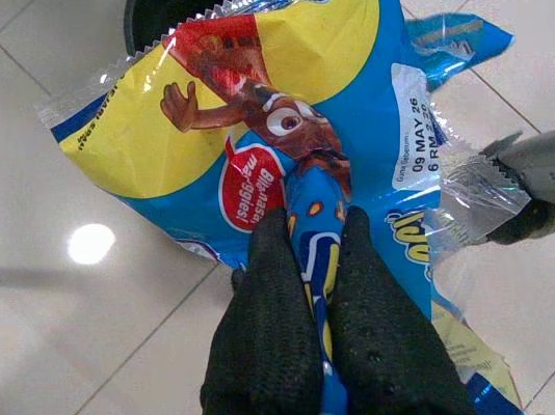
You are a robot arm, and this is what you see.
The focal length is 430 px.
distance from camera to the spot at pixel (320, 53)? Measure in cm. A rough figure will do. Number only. 9
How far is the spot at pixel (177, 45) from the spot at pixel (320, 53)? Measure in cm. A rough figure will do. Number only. 3
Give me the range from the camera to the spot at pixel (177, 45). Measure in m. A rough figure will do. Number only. 0.09
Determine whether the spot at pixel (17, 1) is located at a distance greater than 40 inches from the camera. nope
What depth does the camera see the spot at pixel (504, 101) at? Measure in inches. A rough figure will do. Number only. 31
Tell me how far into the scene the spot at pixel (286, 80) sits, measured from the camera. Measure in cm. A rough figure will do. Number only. 9
